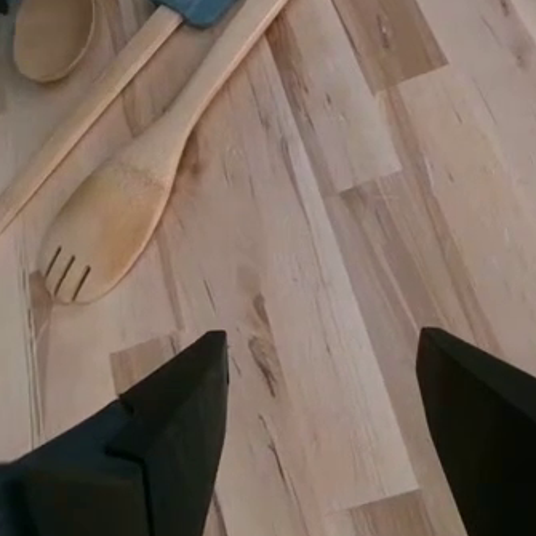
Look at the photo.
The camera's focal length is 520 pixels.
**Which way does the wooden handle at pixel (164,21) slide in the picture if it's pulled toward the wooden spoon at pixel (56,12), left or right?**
Left.

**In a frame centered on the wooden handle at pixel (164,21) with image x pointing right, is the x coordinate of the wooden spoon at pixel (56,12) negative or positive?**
Negative.

